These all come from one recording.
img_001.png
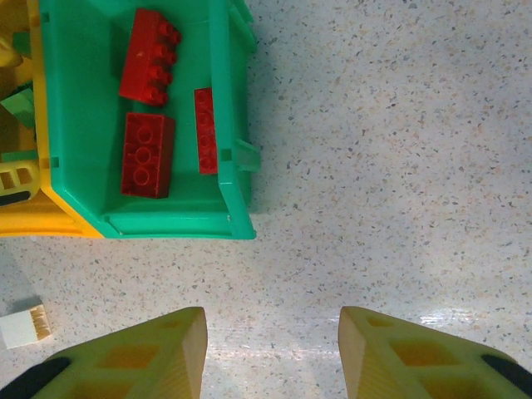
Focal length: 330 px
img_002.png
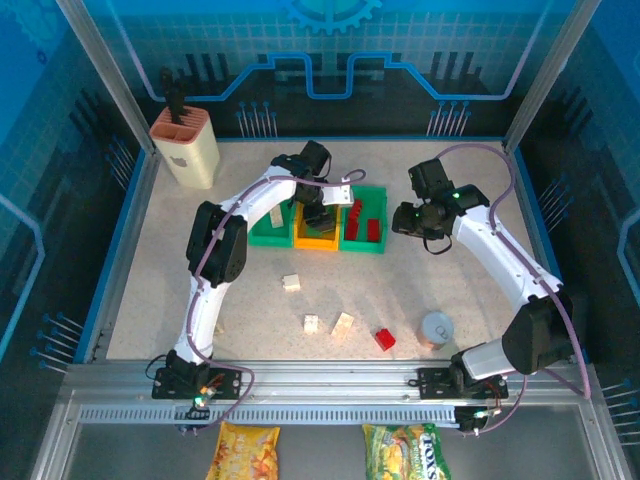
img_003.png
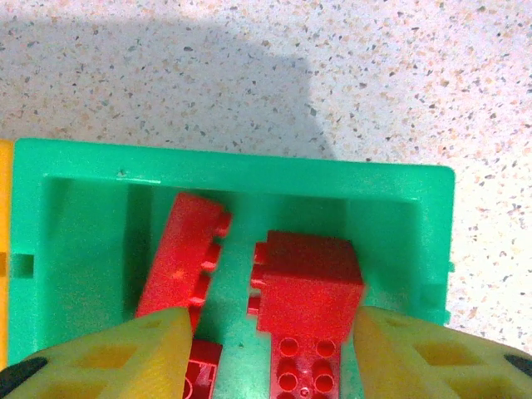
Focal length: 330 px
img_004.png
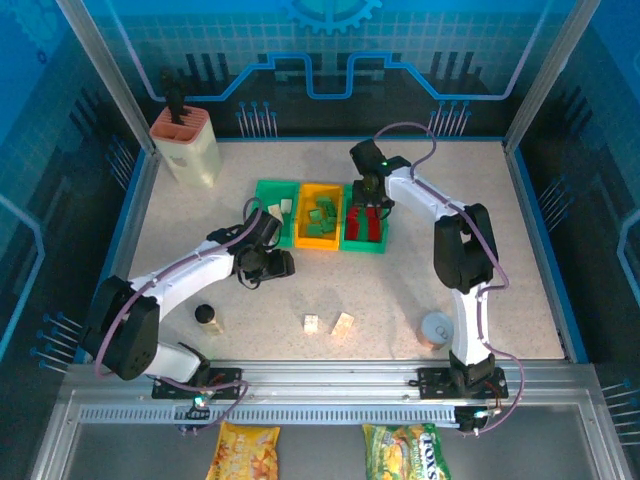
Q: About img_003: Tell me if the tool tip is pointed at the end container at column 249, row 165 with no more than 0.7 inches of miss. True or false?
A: false
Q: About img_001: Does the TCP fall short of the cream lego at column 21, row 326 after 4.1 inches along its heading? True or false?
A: true
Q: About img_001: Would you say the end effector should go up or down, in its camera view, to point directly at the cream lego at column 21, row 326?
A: Shift down.
